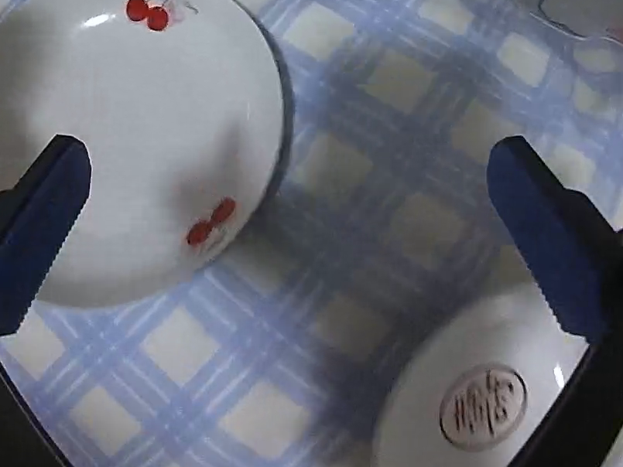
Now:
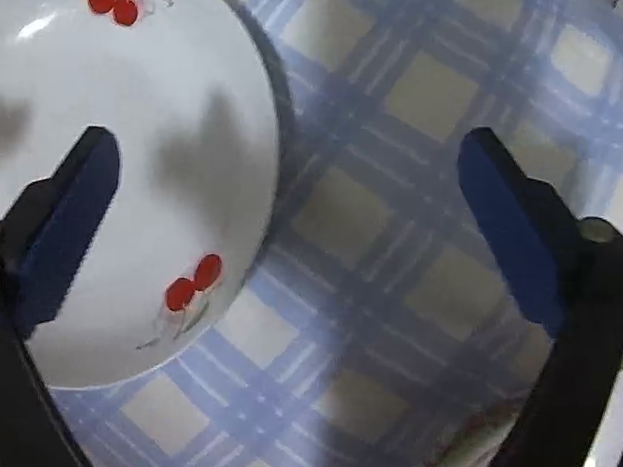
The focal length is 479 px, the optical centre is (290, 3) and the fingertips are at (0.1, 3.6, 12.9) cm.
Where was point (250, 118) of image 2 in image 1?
[259, 94]
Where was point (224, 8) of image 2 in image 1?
[240, 14]
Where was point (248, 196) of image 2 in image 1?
[256, 150]
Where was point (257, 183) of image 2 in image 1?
[263, 144]
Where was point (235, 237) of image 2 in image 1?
[245, 187]
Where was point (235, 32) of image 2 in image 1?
[247, 33]
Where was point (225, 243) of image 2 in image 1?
[237, 189]
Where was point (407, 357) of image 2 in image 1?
[387, 284]
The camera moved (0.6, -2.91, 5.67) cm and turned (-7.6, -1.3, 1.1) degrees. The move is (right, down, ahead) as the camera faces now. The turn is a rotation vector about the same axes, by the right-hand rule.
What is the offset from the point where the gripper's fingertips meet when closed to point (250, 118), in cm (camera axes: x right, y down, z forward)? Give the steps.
Match in image 1: (259, 94)
Lens distortion: small
Corrected for the turn = (259, 94) rotated by (7.6, 1.3, -1.1) degrees = (271, 30)
Shift in y = 30 − 118 = -88 px
Pixels from centre = 30 − 3 = 27 px
Depth = (focal length × move down − pixels from centre × move ahead) ÷ shift = (479 × (-2.91) − 27 × 5.67) ÷ (-88) = (-1393.89 − 153.09) ÷ (-88) = -1546.98 ÷ (-88) = 17.6 cm
Right of the camera = (x − centre x) × depth ÷ focal length = (250 − 290) × 17.6 ÷ 479 = -1.5 cm
Down from the camera = (y − centre y) × depth ÷ focal length = (118 − 3) × 17.6 ÷ 479 = 4.2 cm
From the fingertips = (right, down, depth) − fingertips = (-1.5, 4.2, 17.6) − (0.1, 3.6, 12.9) = (-1.6, 0.6, 4.7) cm
Would the fingertips close on that exact spot? no
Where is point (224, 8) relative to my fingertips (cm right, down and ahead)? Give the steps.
Match in image 1: (240, 14)
Lens distortion: small
Corrected for the turn = (240, 14) rotated by (7.6, 1.3, -1.1) degrees = (250, -49)
Shift in y = -49 − 8 = -57 px
Pixels from centre = -49 − 3 = -52 px
Depth = (focal length × move down − pixels from centre × move ahead) ÷ shift = (479 × (-2.91) − (-52) × 5.67) ÷ (-57) = (-1393.89 − (-294.84)) ÷ (-57) = -1099.05 ÷ (-57) = 19.3 cm
Right of the camera = (x − centre x) × depth ÷ focal length = (224 − 290) × 19.3 ÷ 479 = -2.7 cm
Down from the camera = (y − centre y) × depth ÷ focal length = (8 − 3) × 19.3 ÷ 479 = 0.2 cm
From the fingertips = (right, down, depth) − fingertips = (-2.7, 0.2, 19.3) − (0.1, 3.6, 12.9) = (-2.8, -3.4, 6.4) cm
Would the fingertips close on that exact spot? no
